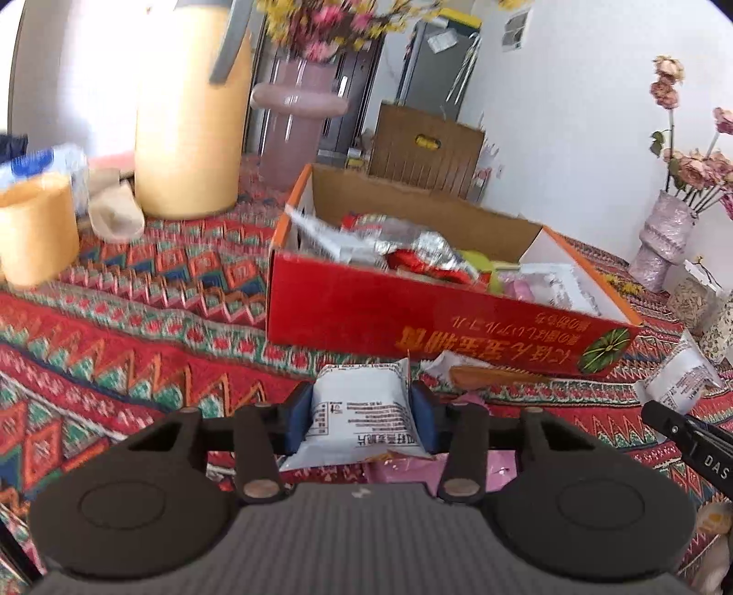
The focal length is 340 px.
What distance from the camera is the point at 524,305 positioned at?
211 millimetres

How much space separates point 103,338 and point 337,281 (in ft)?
0.546

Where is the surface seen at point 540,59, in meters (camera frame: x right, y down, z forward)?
(0.990, -1.366, 1.342)

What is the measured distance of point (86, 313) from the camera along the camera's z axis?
194 millimetres

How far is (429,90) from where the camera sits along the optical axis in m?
2.555

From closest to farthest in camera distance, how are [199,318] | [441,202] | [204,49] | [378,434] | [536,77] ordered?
[378,434] → [199,318] → [204,49] → [441,202] → [536,77]

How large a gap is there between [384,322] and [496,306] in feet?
0.243

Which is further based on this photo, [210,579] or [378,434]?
[378,434]

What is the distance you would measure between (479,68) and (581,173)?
1.840 m

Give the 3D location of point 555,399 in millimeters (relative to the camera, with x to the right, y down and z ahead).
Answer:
(156, 77, 240)

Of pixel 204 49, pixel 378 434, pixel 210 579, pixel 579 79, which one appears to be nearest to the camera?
pixel 210 579

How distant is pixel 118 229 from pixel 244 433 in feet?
1.058

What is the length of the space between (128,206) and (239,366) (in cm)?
23.8

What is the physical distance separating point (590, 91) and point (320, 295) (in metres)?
1.545

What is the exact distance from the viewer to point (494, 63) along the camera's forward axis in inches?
76.97

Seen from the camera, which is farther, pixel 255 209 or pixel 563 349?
pixel 255 209

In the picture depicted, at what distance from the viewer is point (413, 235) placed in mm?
281

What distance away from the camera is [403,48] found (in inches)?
129.93

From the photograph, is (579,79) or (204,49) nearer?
(204,49)

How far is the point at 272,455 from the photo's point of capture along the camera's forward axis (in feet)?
0.233

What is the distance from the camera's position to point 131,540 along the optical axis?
36 millimetres

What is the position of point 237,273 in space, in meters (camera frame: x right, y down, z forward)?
(-0.107, -0.027, 0.281)

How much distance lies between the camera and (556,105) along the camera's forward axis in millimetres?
1247
